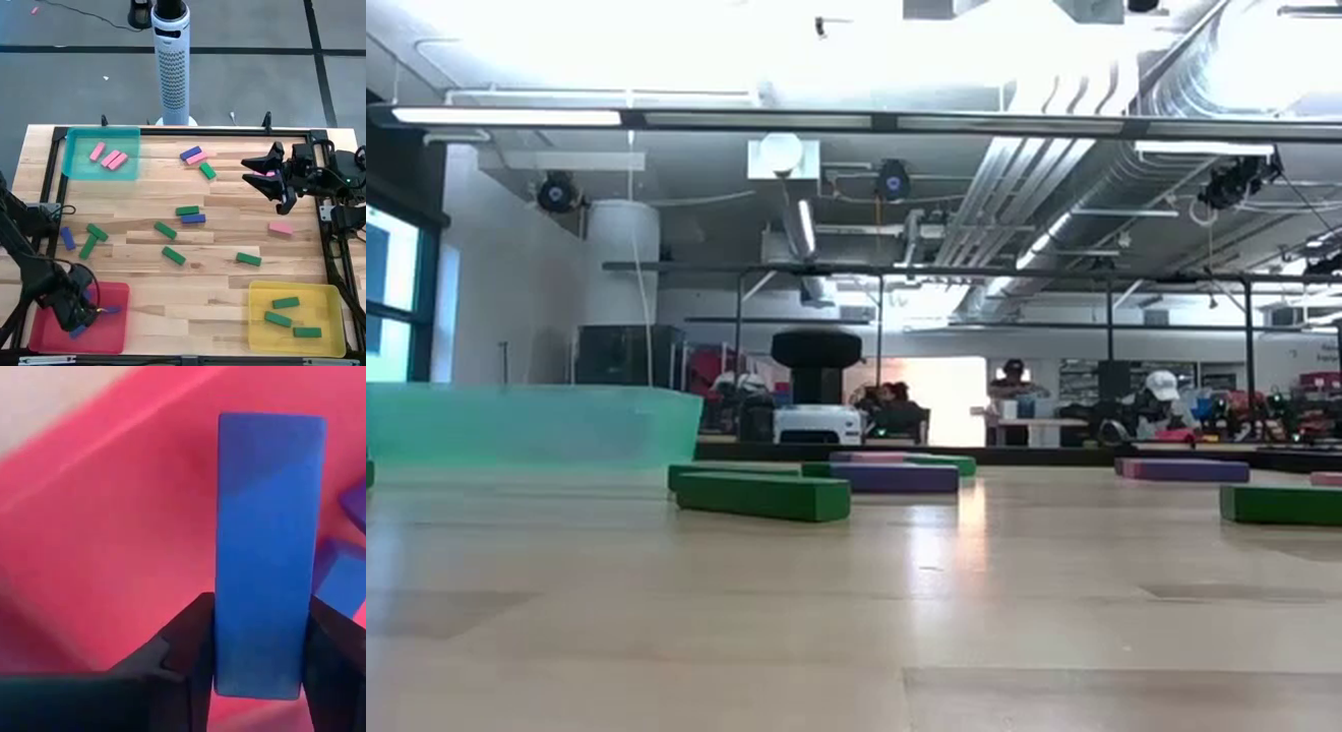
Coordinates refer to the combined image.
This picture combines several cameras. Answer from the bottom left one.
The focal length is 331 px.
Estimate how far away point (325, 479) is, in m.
0.130
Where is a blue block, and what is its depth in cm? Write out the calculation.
Pixel: (269, 529)
Edge pixels: (265, 699), (273, 414)
Size in the image = √((273 − 265)² + (699 − 414)²) = 285 px
Physical size ≈ 7.4 cm
Distance = focal length × physical size / size in the image = 331 × 7.4 / 285 = 8.6 cm
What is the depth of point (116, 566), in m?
0.145
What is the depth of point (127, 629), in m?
0.165
